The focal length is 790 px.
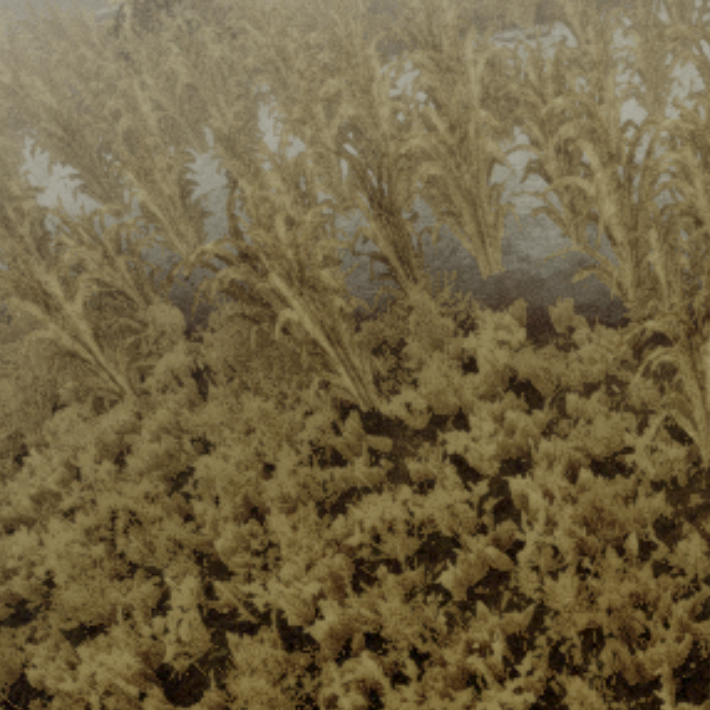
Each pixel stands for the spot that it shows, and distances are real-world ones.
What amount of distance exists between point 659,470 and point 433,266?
133 inches

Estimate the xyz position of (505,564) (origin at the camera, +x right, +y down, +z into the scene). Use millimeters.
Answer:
(1015, 1375, 5255)

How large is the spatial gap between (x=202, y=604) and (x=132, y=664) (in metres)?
0.74

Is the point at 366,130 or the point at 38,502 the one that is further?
the point at 366,130

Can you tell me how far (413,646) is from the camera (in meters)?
5.23

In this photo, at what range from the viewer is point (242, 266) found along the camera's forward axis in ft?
20.6

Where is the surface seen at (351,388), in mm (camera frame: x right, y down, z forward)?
(0, 261, 6563)

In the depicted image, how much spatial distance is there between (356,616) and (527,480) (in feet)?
4.75

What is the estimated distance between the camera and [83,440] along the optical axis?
6.86m

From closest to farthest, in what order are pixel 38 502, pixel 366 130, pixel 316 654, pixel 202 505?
pixel 316 654 < pixel 202 505 < pixel 38 502 < pixel 366 130

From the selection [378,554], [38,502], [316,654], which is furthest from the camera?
[38,502]

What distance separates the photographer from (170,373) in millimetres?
7494

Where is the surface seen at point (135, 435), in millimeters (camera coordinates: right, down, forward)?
(-1865, 680, 7163)

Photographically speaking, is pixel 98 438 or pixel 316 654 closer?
pixel 316 654

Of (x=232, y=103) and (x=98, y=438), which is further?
(x=232, y=103)

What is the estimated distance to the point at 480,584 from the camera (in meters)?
5.34

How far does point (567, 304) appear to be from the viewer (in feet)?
21.2

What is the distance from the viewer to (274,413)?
6377 millimetres

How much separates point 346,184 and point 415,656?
17.4ft

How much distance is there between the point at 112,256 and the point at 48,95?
5572 millimetres

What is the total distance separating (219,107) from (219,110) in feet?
0.15

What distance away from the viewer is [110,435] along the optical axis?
7.27 meters

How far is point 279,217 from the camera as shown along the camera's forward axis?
6.15 meters
